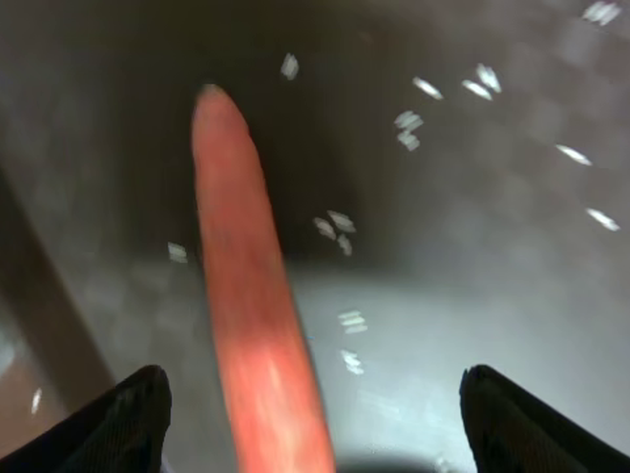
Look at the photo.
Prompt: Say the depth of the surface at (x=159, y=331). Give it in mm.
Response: 140 millimetres

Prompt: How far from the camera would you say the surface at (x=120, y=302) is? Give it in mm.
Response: 139 millimetres

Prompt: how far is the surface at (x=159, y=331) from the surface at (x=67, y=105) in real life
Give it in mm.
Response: 76 millimetres

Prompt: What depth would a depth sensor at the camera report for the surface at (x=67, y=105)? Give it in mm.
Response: 130 millimetres

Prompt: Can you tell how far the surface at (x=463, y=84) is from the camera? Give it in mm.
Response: 129 millimetres

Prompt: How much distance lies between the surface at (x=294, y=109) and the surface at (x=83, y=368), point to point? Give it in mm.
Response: 110 millimetres

